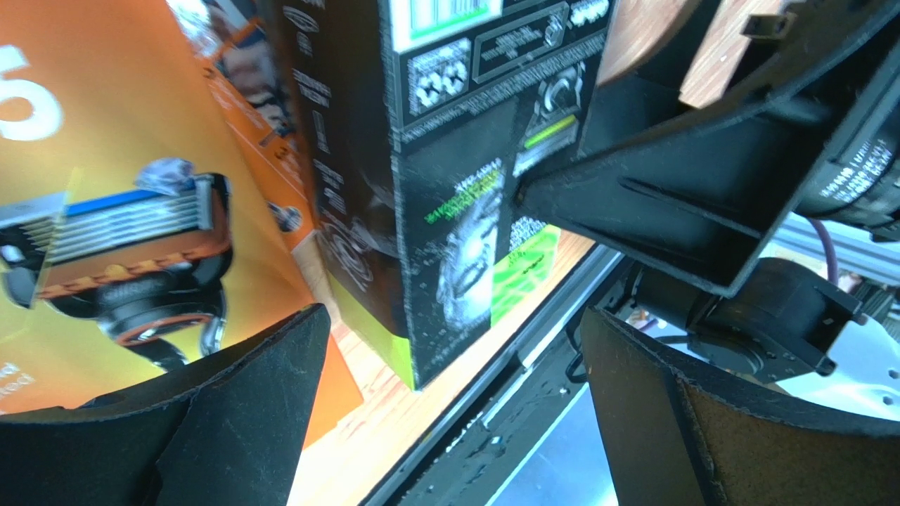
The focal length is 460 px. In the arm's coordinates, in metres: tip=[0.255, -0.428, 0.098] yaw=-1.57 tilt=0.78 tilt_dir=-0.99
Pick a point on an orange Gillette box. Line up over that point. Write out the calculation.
Orange Gillette box: at (151, 273)
Where the gripper would land: (428, 297)
Offset right in the image ≈ -0.075 m
Offset up in the image ≈ 0.025 m
Image right, in the arm's axes = (cos(yaw), sin(yaw)) = (cos(-1.57), sin(-1.57)) = (0.001, -1.000)
Image up, in the arm's axes = (-sin(yaw), cos(yaw)) = (1.000, 0.001)
Move = offset right × image right + offset up × image up = -0.075 × (0.001, -1.000) + 0.025 × (1.000, 0.001) = (0.025, 0.075) m
Goal = tip + move = (0.255, -0.428) + (0.025, 0.075) = (0.280, -0.353) m
Distance to move = √(0.025² + 0.075²) = 0.079 m
Lined up before the move (within 0.02 m)? 0.079 ≥ 0.02, so no
